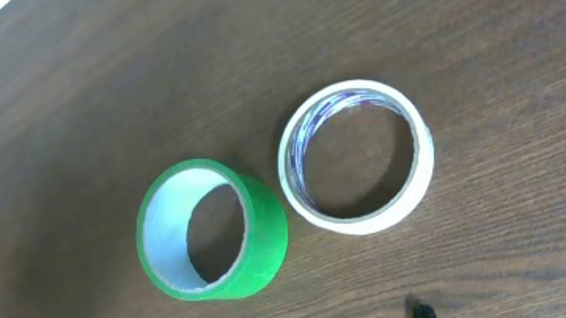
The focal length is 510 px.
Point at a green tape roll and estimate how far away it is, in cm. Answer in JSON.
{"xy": [197, 175], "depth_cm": 34.0}
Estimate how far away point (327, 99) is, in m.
0.318
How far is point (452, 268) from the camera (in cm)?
29.1
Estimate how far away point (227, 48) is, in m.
0.386
